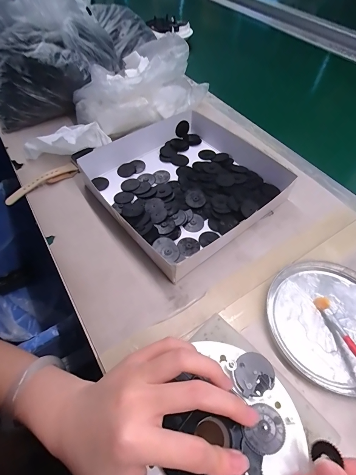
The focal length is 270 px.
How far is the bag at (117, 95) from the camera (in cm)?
40.8
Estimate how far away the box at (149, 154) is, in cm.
36.1
